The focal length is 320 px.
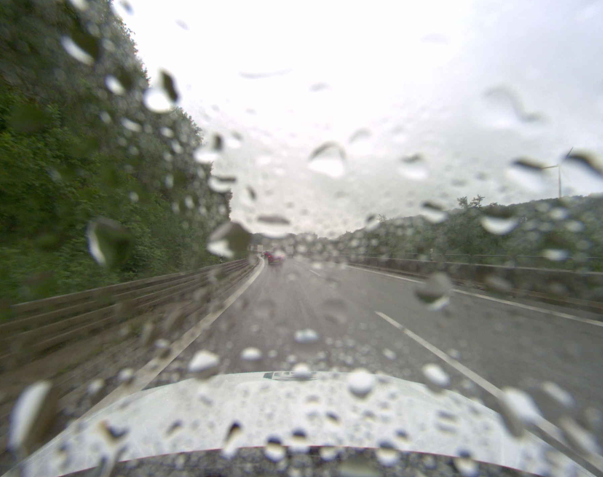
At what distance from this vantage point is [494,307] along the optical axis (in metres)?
8.52

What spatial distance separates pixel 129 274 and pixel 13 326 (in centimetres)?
480

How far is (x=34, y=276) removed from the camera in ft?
15.2

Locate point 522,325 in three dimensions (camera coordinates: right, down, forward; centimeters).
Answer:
(426, 168, 649)

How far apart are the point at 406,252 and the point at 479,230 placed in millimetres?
7255

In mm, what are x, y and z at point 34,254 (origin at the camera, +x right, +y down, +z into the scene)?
(-5206, 304, 6061)

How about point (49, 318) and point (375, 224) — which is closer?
point (49, 318)

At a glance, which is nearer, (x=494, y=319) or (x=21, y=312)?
(x=21, y=312)

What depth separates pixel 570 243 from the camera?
83.6 ft

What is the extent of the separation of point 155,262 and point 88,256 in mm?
2784

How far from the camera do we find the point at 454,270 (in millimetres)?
15286

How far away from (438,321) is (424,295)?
4221mm

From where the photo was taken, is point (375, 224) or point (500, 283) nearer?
point (500, 283)

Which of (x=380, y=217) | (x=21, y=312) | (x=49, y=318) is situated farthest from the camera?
(x=380, y=217)

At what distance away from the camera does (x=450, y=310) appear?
8.21 m

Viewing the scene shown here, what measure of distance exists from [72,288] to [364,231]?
52.2 m

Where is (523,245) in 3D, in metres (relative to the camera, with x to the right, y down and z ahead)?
(21.48, 0.76, 32.76)

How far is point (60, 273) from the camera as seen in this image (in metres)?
5.50

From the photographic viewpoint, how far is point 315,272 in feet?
73.5

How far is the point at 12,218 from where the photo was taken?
681 cm

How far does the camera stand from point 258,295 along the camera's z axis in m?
11.1

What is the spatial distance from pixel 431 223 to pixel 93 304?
1465 inches

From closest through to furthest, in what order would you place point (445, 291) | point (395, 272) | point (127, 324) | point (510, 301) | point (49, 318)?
1. point (49, 318)
2. point (127, 324)
3. point (510, 301)
4. point (445, 291)
5. point (395, 272)
